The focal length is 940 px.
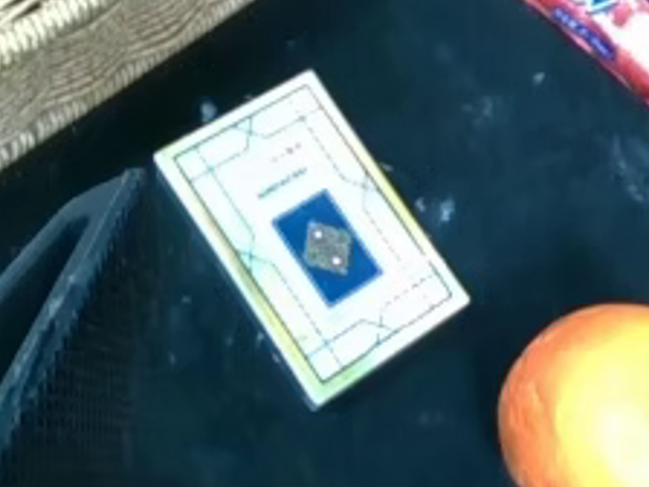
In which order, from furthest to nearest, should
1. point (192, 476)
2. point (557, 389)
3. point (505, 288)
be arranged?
point (505, 288), point (192, 476), point (557, 389)

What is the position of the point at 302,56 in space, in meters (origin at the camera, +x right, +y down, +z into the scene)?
(-0.007, -0.067, 0.335)

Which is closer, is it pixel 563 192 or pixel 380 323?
pixel 380 323

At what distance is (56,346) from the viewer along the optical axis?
92 millimetres

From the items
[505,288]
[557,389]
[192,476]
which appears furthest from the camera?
[505,288]

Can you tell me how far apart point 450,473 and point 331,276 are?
0.075 meters

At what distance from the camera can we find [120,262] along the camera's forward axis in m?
0.108

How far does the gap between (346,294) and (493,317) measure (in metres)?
0.055

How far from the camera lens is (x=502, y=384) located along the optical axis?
0.291 meters

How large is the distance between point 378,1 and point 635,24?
9.6cm

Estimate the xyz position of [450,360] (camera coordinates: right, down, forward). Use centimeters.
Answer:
(4.3, 3.9, 31.3)

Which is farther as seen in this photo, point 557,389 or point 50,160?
point 50,160

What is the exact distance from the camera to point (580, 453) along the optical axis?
251mm

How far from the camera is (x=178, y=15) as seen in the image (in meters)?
0.307

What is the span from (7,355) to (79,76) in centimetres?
21.5

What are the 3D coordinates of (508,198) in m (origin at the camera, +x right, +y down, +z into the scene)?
(0.066, -0.016, 0.330)

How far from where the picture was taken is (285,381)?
306 millimetres

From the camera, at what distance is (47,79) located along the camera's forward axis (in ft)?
0.926

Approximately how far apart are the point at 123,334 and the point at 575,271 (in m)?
0.243

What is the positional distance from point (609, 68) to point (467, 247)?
91 mm

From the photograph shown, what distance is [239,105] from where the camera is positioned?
32.8 centimetres

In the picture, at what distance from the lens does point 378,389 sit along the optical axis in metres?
0.308
